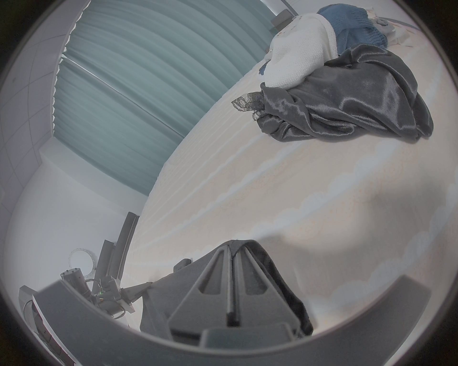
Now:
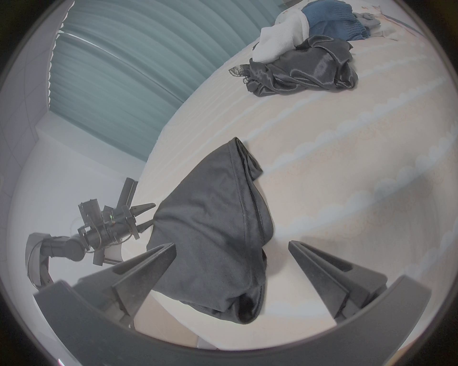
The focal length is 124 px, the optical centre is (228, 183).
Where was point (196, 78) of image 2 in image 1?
[197, 112]
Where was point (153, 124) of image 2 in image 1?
[155, 159]
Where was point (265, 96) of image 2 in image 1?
[292, 142]
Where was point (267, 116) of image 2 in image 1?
[307, 186]
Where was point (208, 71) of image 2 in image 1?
[208, 105]
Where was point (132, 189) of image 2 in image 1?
[133, 225]
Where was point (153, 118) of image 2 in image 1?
[154, 153]
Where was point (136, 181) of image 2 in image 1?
[137, 217]
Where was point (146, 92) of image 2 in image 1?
[146, 127]
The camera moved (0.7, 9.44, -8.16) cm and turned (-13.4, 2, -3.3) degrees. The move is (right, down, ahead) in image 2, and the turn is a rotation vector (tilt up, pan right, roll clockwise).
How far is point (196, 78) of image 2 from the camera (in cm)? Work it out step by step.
Same point in image 1: (197, 112)
Lens distortion: too large to triangulate
Depth by eye ~ 111.6 cm
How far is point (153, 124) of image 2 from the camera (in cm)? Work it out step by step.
Same point in image 1: (155, 159)
Lens distortion: too large to triangulate
Depth by eye ~ 159.0 cm
